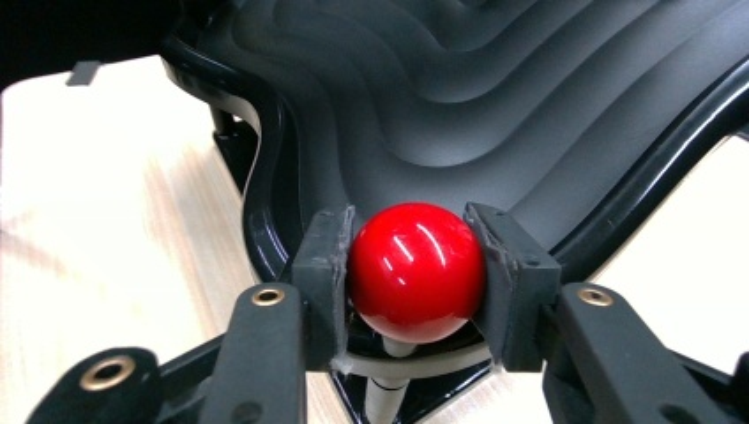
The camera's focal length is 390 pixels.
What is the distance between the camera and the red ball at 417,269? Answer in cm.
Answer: About 8.1 cm
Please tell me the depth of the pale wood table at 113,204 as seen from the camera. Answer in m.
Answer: About 0.276 m
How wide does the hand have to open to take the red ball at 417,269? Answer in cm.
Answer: About 2.9 cm
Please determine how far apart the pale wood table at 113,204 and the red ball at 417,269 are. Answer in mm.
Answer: About 279 mm
